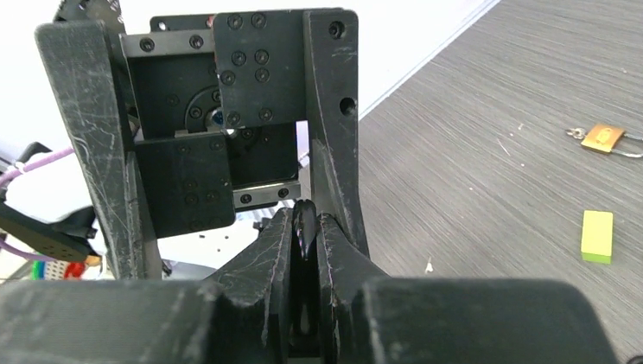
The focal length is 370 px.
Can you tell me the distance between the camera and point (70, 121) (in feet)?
0.418

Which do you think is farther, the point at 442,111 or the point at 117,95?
the point at 442,111

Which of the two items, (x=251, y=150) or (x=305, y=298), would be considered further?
(x=251, y=150)

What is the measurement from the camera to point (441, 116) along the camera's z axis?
2.054 feet

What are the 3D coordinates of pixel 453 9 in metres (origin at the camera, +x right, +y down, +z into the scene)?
(0.275, -0.361, 0.777)

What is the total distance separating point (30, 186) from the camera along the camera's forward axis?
0.359 metres

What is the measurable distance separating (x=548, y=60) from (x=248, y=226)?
517 mm

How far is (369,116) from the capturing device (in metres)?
0.716

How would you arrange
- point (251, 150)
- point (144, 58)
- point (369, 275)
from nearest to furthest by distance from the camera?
point (369, 275) → point (144, 58) → point (251, 150)

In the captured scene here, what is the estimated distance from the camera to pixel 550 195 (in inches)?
18.44

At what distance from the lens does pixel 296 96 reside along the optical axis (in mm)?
173

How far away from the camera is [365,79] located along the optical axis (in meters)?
0.777

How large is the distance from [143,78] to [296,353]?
0.130 metres

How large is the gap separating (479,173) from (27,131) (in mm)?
673

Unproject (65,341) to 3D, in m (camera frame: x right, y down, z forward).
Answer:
(-0.021, 0.013, 0.031)

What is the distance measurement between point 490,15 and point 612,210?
1.442 feet

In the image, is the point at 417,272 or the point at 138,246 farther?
the point at 417,272

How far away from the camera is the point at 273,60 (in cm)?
16.4

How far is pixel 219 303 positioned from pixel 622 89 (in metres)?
0.627

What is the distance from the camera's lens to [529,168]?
1.646 feet

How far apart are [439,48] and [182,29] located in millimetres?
663

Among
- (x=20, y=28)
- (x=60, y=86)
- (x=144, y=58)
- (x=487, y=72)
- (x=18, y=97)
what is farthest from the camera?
(x=487, y=72)

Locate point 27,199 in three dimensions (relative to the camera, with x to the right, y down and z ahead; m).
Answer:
(-0.298, 0.018, 0.367)
